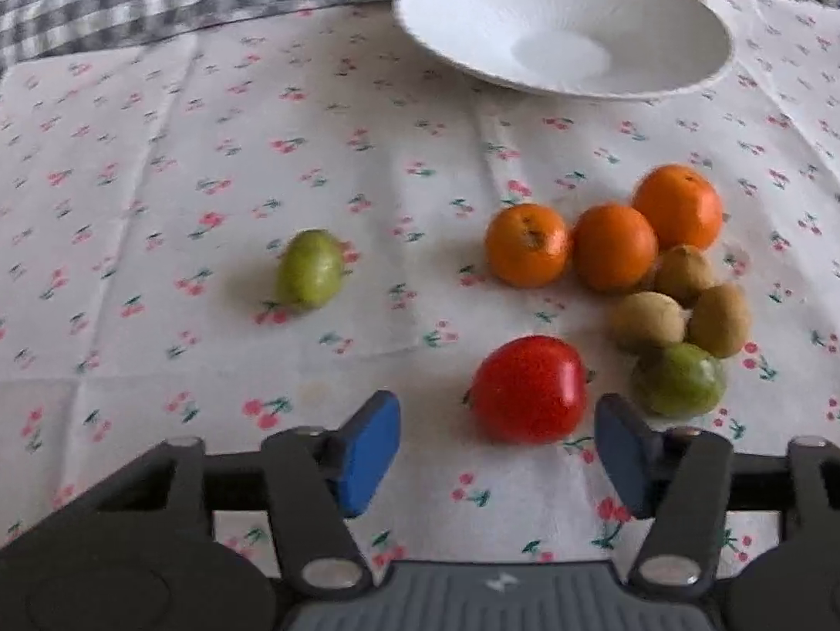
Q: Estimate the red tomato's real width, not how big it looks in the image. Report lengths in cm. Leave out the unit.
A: 3.8
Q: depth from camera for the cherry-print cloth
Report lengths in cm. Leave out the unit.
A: 21.3
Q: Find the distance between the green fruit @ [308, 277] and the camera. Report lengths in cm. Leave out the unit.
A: 21.3
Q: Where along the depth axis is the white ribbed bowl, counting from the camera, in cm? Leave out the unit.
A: 38.0
